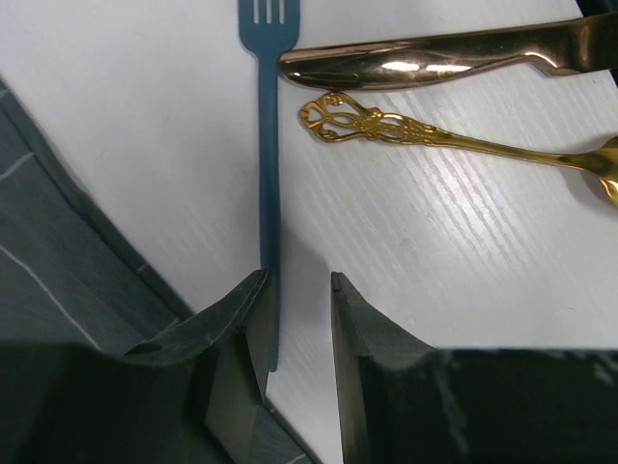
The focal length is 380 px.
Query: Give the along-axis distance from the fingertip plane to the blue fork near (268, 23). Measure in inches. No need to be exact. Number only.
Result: 3
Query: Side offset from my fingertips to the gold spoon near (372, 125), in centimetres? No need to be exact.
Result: right: 3
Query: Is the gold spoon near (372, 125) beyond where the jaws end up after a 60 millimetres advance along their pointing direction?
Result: nope
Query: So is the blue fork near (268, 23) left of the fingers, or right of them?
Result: left
